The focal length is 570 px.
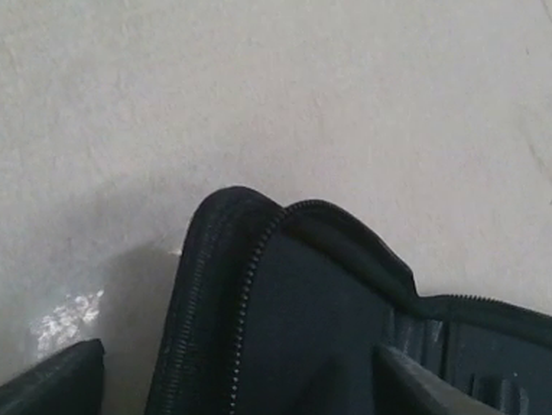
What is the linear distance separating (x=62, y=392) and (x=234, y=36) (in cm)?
13.1

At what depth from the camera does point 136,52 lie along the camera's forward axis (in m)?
0.178

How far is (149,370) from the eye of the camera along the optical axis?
0.505 feet

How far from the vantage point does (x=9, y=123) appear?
6.07 inches

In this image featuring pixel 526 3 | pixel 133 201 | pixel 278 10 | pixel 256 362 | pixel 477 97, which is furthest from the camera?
pixel 526 3

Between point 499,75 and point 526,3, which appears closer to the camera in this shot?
point 499,75

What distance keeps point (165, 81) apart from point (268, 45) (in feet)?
0.138

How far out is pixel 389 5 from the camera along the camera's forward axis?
0.235 meters

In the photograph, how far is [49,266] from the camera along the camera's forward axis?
5.87 inches

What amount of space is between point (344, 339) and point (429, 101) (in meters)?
0.117

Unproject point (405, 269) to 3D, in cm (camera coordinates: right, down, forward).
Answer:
(4.0, 1.9, 17.3)

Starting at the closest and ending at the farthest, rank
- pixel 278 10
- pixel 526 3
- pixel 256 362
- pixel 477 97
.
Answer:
pixel 256 362 < pixel 278 10 < pixel 477 97 < pixel 526 3

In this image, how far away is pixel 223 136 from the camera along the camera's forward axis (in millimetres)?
184

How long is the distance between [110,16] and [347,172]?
0.093 meters

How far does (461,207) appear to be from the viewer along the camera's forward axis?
22.7cm

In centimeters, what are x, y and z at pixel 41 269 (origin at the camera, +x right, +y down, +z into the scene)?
(-6.3, 1.7, 14.8)

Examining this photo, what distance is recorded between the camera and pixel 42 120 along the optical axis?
0.159 m

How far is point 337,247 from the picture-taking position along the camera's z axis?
15.1 cm

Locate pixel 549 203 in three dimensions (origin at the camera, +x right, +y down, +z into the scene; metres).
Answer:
(0.122, -0.002, 0.254)

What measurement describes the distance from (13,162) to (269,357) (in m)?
0.087

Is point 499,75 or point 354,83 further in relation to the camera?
point 499,75

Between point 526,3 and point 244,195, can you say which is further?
point 526,3

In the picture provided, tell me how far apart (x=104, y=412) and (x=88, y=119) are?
0.272ft
